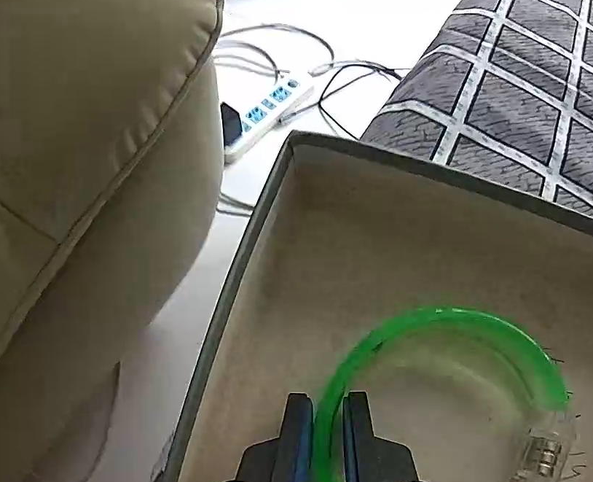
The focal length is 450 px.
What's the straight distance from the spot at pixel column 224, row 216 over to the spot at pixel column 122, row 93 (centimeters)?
~50.0 cm
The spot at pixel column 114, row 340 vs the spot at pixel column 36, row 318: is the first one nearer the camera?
nope
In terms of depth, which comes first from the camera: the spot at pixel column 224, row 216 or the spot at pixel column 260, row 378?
the spot at pixel column 260, row 378
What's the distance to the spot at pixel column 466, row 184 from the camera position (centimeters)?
~11.6 cm
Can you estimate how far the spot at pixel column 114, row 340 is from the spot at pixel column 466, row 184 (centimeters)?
~48.9 cm
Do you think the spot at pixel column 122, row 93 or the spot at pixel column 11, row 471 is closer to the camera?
the spot at pixel column 122, row 93
